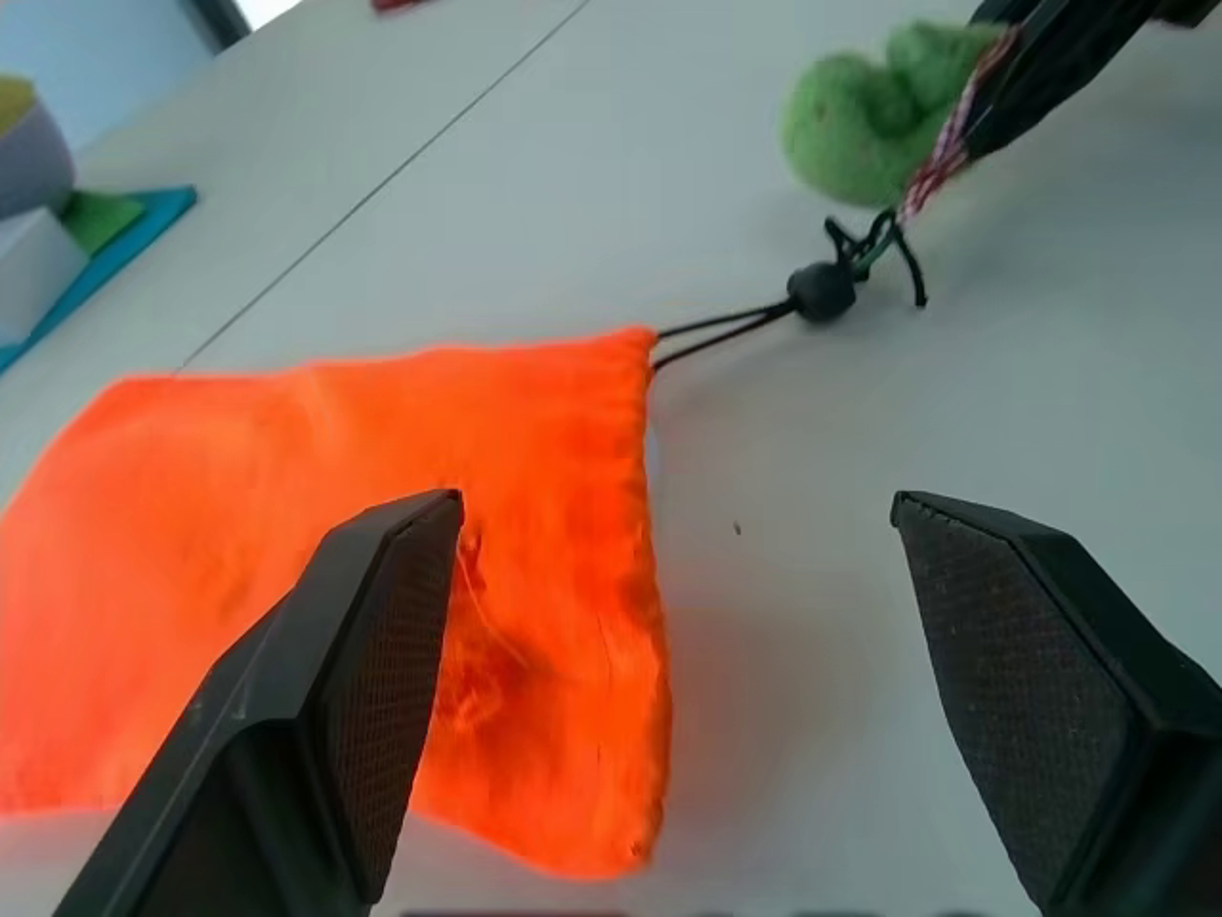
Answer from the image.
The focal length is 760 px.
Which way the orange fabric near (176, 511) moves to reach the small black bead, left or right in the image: right.
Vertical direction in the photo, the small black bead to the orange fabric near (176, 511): down.
